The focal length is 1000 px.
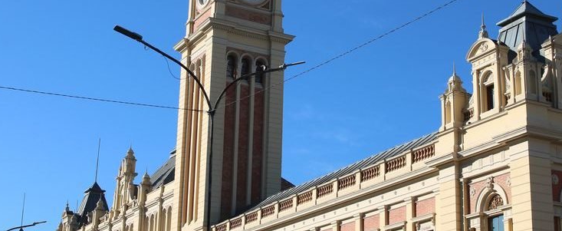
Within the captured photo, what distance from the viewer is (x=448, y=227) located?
113 ft

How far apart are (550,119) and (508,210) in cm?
332

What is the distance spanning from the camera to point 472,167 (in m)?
34.1

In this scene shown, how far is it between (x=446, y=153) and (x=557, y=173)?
4224mm

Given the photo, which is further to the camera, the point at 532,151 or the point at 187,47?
the point at 187,47

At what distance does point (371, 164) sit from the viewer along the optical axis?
41834 mm

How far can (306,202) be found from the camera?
44769 mm

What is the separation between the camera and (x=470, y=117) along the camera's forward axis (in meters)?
35.3

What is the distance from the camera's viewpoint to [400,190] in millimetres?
37865

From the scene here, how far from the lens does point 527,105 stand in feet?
105

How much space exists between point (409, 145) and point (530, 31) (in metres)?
8.30

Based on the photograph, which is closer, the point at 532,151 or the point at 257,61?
the point at 532,151

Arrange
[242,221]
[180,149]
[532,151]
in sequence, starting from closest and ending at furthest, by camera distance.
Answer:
[532,151]
[242,221]
[180,149]

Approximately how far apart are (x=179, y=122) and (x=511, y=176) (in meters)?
32.7

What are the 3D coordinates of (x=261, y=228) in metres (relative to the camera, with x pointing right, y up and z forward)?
(-0.91, -5.33, 47.48)

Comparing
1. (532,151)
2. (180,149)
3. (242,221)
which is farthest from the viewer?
(180,149)

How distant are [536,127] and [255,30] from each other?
1206 inches

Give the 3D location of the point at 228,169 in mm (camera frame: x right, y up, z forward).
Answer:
(-2972, -3061, 57319)

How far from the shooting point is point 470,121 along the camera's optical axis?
34613 mm

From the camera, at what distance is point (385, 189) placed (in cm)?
3866

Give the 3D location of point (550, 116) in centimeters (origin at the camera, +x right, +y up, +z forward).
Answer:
(883, -2, 3269)

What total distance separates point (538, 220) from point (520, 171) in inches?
65.4

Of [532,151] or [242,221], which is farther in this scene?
[242,221]
